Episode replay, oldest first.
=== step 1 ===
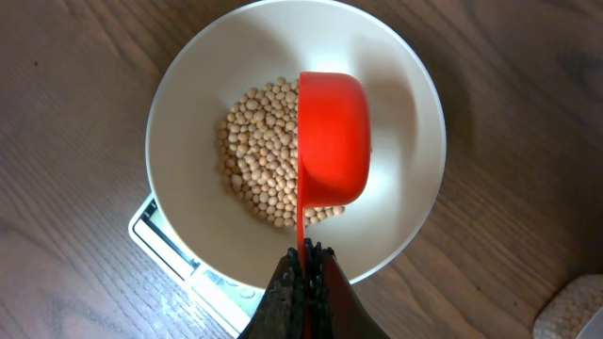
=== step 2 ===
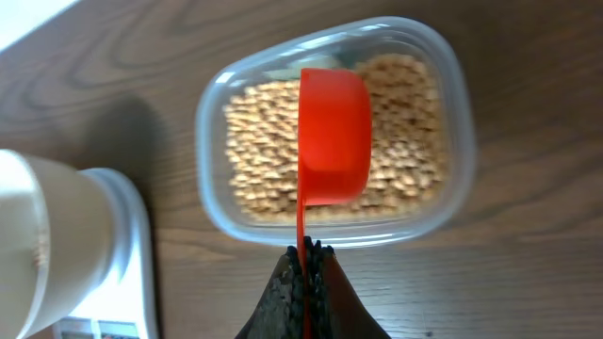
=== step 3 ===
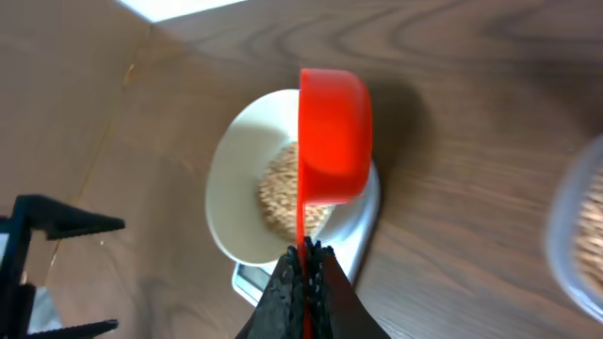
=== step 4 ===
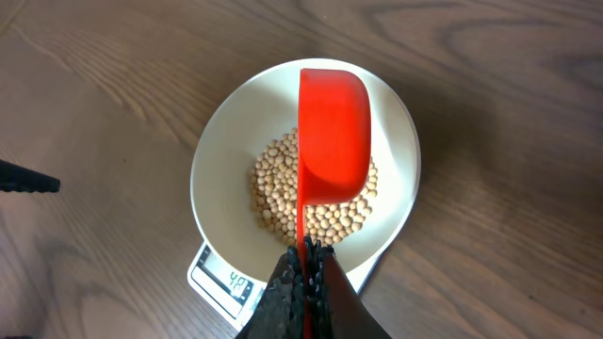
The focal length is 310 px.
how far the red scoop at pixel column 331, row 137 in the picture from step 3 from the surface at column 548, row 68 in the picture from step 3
Around 267 mm, point to point.
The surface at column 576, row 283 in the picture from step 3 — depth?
Roughly 163 mm.
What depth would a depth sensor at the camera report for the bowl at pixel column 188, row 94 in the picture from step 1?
Maybe 194 mm.
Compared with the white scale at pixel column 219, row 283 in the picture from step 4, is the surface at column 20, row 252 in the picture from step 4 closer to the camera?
no
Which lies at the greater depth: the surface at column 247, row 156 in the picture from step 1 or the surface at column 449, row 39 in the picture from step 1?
the surface at column 449, row 39 in the picture from step 1
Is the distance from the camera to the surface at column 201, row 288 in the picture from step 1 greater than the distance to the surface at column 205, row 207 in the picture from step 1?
yes
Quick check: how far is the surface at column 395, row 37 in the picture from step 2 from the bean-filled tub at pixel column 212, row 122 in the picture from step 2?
That's roughly 125 mm.
